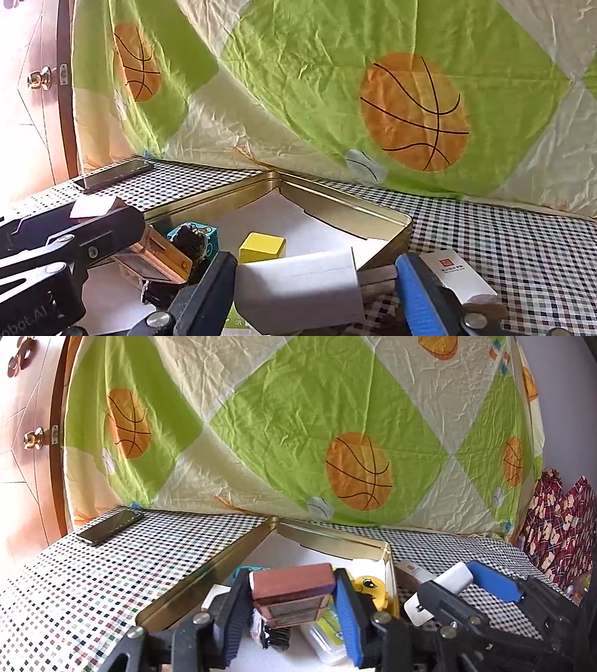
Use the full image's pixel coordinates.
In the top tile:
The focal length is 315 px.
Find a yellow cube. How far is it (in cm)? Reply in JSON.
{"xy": [259, 248], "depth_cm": 21.8}
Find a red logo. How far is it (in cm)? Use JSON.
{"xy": [446, 264], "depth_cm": 25.6}
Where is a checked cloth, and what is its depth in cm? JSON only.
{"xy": [566, 284], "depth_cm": 23.8}
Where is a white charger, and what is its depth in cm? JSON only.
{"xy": [302, 292], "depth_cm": 10.4}
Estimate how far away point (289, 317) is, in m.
0.108
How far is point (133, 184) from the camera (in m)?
0.468
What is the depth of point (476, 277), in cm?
23.4
